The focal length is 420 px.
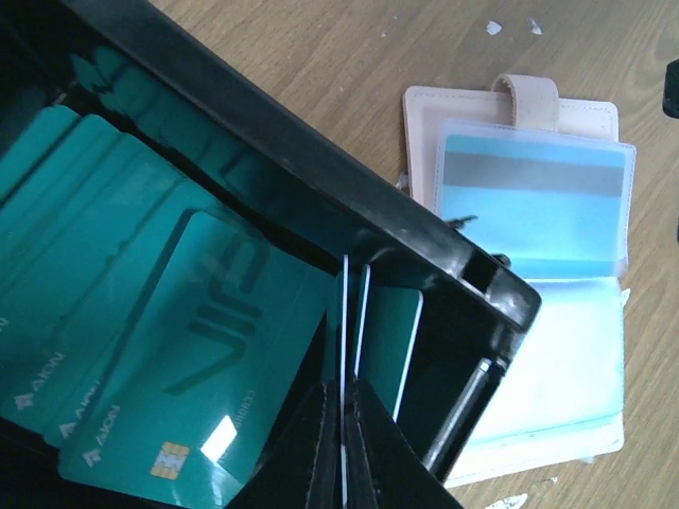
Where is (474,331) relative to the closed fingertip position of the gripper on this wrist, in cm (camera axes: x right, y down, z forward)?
(3.1, -1.7, 0.3)

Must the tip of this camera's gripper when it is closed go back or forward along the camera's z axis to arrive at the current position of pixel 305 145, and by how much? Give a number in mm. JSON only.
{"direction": "back", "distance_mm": 20}

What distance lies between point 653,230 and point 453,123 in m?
0.125

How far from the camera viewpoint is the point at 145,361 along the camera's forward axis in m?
0.114

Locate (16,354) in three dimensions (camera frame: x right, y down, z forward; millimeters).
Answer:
(-86, 26, 110)

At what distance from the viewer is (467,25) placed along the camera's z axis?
0.173 meters

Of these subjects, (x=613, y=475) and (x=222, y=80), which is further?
(x=613, y=475)

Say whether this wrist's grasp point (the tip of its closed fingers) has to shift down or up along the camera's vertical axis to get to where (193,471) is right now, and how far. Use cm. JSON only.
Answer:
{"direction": "down", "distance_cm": 2.8}

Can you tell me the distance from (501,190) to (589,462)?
13.6 cm

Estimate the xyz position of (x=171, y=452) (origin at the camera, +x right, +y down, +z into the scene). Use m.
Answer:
(-0.048, 0.056, 0.119)

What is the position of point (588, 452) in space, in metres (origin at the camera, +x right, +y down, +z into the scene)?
(0.113, 0.087, 0.185)

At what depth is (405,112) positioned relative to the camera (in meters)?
0.162

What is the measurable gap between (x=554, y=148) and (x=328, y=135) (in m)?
0.091

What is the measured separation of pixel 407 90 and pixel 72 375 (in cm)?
14.8

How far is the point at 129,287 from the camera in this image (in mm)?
110

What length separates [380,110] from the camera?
6.40 inches

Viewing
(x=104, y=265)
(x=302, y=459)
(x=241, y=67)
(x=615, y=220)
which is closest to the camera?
(x=302, y=459)

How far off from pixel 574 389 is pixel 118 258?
0.598 ft

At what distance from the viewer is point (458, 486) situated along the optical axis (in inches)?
6.76

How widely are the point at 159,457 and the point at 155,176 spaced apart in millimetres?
80

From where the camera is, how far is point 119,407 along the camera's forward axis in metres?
0.116

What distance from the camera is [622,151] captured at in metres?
0.175

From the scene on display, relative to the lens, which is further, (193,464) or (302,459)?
(193,464)

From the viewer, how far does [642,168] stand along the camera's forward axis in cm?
20.0

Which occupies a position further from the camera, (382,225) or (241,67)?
(241,67)

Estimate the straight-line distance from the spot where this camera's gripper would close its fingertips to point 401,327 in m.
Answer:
0.023

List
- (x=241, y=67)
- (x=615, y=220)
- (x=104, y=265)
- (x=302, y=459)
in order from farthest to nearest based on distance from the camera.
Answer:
(x=615, y=220) → (x=241, y=67) → (x=104, y=265) → (x=302, y=459)
